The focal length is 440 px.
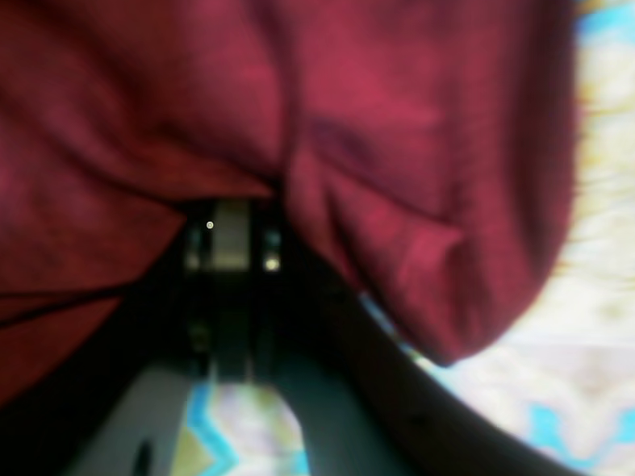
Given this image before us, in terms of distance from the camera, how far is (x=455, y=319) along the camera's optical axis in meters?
0.127

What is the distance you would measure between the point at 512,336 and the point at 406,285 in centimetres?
4.6

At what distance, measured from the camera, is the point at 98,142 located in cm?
10.4

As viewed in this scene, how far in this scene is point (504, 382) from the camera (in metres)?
0.144

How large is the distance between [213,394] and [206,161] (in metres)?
0.064

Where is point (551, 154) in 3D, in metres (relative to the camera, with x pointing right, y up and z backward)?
(0.067, 0.024, -0.145)

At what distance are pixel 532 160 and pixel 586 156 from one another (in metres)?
0.025

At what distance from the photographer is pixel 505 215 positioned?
133 millimetres

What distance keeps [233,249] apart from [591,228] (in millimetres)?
118

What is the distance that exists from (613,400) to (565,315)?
1.29 inches

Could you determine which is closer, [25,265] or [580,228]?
[25,265]

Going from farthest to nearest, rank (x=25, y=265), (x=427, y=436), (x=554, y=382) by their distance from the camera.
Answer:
(x=554, y=382) > (x=25, y=265) > (x=427, y=436)

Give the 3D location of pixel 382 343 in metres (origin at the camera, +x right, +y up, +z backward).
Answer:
(0.010, -0.017, -0.073)

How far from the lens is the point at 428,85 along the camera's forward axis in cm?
12.9

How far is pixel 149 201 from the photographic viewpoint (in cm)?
10.8

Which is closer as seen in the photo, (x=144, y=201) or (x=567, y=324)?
(x=144, y=201)

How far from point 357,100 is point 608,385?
120 mm

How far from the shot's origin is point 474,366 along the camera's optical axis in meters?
0.141

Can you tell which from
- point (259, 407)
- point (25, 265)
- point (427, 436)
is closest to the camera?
point (427, 436)

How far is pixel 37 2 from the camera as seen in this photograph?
4.06 inches

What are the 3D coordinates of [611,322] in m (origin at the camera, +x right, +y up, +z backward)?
(0.090, -0.027, -0.155)

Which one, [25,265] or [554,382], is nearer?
[25,265]

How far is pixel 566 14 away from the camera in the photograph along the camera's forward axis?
0.150 meters
